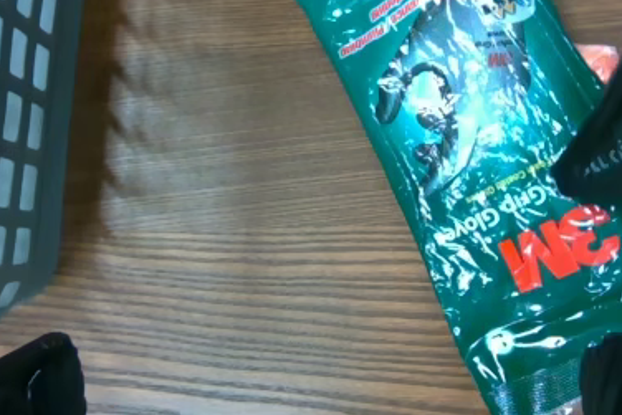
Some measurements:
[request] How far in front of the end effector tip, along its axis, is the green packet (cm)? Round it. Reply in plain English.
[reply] It's 15 centimeters.
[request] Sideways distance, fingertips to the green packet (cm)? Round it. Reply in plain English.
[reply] 11 centimeters to the right, roughly.
